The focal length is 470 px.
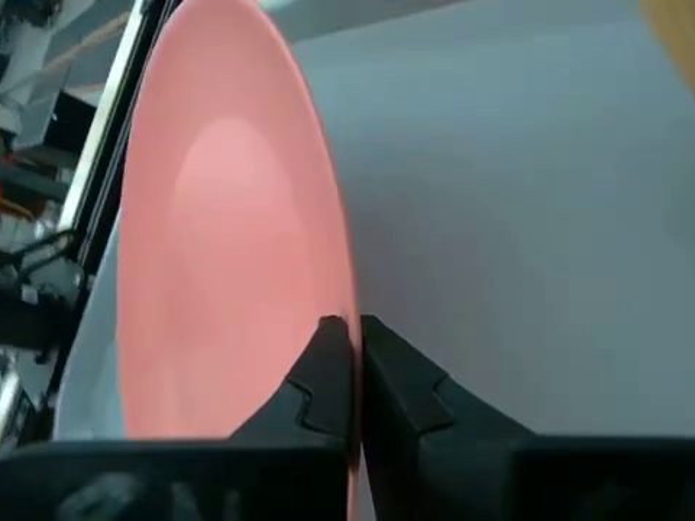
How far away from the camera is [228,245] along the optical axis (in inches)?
6.81

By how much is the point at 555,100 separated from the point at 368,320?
128 millimetres

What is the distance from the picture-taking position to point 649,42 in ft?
0.54

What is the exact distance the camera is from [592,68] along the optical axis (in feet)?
0.57

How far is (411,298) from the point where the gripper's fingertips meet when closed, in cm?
9.2

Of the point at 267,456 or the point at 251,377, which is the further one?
the point at 251,377

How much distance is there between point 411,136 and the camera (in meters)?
0.22

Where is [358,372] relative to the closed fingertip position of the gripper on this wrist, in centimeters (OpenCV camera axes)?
(0.0, 0.2, -2.3)

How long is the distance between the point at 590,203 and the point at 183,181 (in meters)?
0.16

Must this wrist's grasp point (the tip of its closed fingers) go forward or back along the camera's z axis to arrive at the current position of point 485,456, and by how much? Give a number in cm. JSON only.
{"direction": "back", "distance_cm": 6.2}

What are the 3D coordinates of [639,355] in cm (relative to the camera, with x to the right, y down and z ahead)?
(8.6, 2.8, 14.4)

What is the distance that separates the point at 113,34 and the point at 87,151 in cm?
296.1

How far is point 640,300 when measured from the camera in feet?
0.48

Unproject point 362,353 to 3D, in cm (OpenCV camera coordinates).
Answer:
(0.3, 1.7, 8.8)

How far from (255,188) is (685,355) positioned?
137 mm

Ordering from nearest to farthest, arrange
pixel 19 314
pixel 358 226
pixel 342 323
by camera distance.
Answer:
pixel 342 323 < pixel 358 226 < pixel 19 314

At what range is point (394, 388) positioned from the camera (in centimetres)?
7.4

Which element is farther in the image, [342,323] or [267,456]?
[342,323]

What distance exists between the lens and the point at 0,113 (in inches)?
135.95

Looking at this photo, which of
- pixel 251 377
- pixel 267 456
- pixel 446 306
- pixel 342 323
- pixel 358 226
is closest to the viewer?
pixel 267 456

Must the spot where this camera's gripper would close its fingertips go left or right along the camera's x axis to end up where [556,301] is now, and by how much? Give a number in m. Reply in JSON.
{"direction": "right", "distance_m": 0.067}

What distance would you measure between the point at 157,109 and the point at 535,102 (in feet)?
0.50

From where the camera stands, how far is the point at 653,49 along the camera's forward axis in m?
0.17

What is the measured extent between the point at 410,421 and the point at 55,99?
2.10 metres

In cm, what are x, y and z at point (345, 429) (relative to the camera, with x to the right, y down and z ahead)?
(0.0, 2.2, 6.0)

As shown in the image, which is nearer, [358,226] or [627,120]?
[627,120]

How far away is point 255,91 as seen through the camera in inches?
5.76
